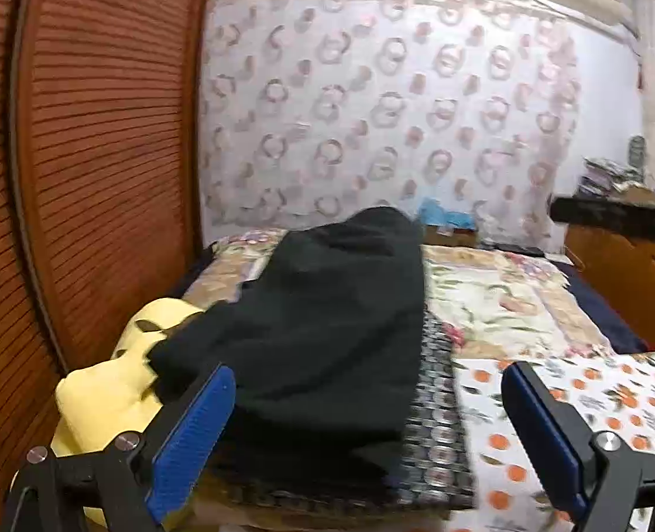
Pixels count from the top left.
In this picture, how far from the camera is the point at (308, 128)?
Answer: roughly 1.852 m
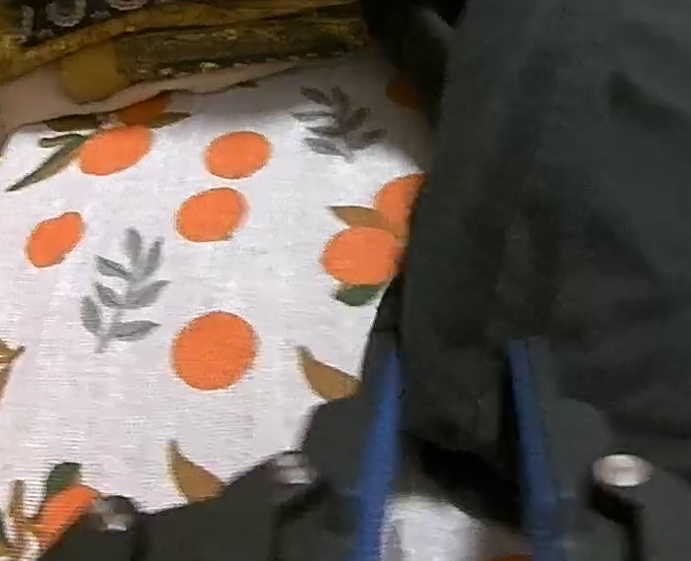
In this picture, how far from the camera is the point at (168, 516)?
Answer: roughly 0.079 m
